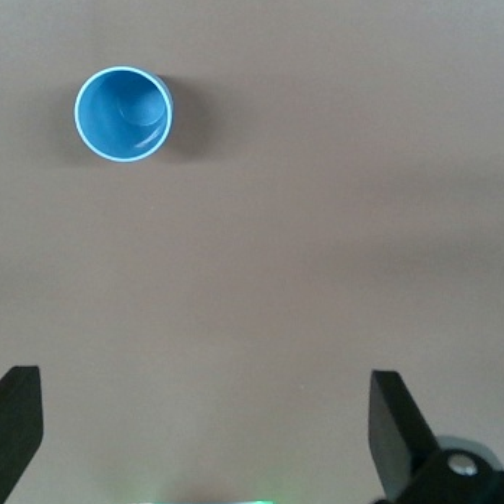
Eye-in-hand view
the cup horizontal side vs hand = left
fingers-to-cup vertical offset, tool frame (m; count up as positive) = +0.084
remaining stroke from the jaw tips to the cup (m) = 0.398
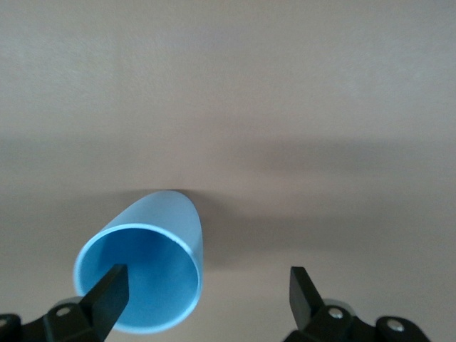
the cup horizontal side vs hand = left
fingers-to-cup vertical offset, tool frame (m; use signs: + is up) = -0.032
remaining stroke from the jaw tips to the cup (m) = 0.055
